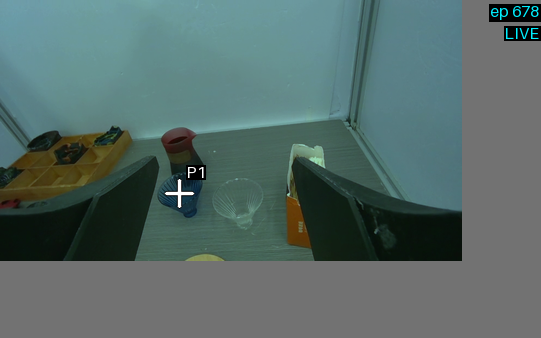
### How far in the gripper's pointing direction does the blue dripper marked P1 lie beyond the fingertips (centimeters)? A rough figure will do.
Around 15 cm.

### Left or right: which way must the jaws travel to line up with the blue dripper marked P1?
Left.

